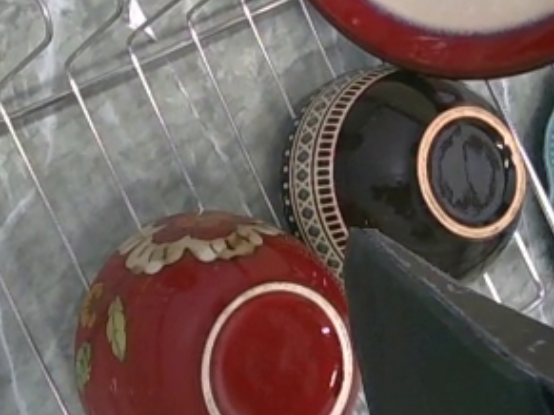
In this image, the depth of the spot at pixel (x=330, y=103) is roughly 13.0 in.
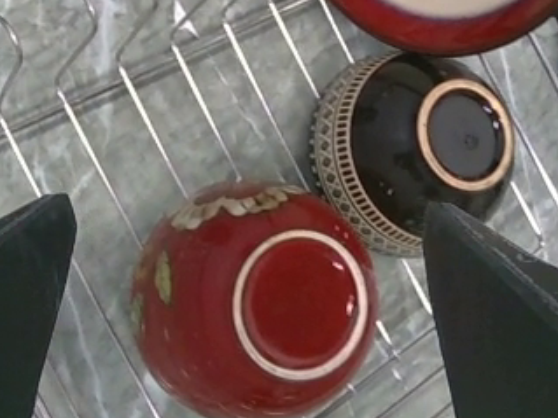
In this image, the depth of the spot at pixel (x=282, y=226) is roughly 11.2 in.
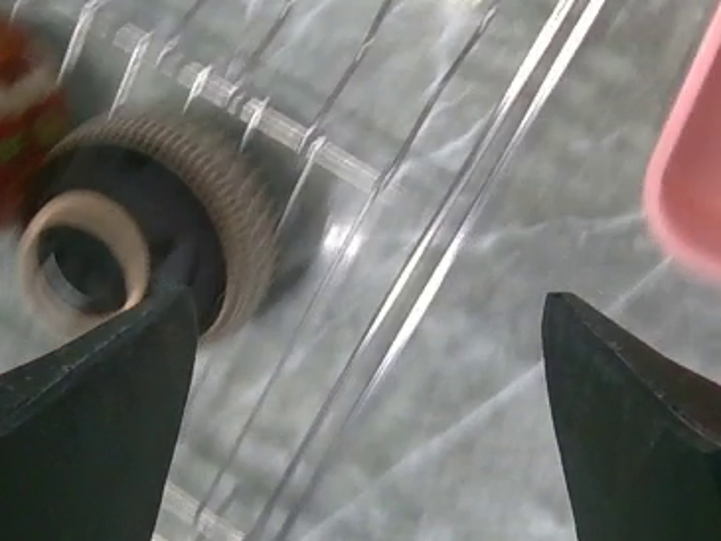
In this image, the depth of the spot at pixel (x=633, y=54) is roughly 12.0 in.
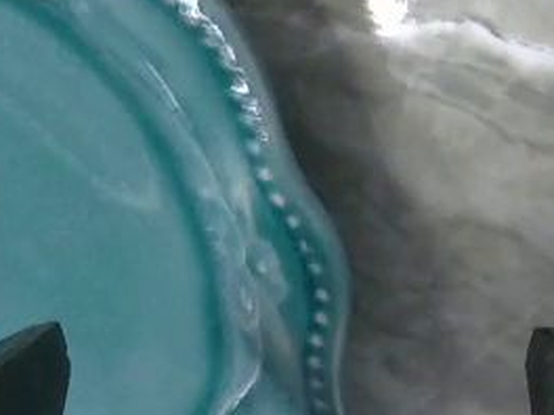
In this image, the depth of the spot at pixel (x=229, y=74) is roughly 5.2 in.
